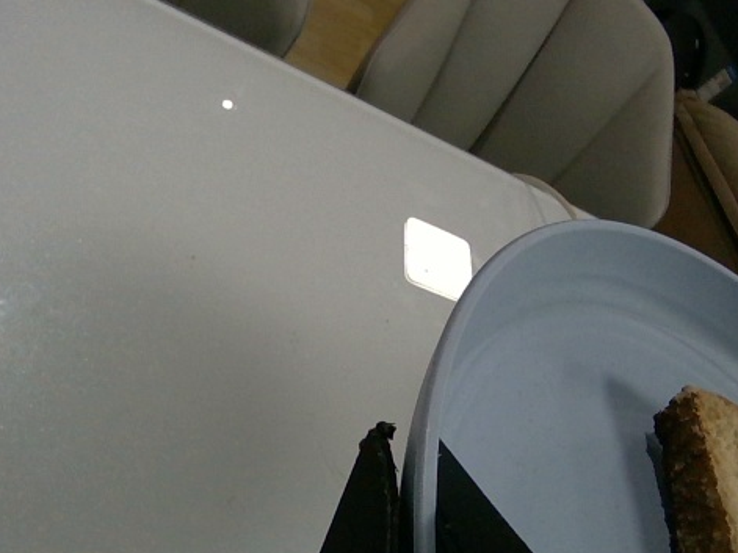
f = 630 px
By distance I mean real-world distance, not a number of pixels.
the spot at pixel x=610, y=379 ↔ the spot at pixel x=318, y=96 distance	50.4 cm
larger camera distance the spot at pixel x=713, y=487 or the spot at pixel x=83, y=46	The spot at pixel x=83, y=46
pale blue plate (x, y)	x=560, y=383
